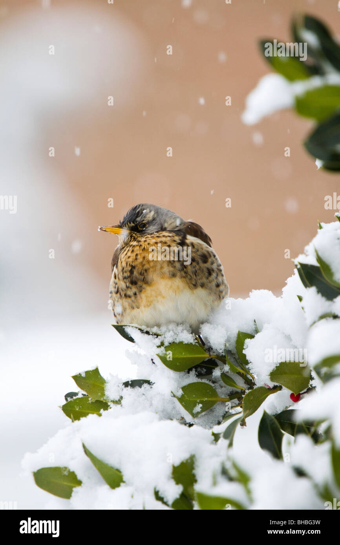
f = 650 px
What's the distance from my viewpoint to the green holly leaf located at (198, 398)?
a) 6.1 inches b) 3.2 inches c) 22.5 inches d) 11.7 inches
c
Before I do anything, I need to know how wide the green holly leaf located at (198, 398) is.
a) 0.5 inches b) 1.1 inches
b
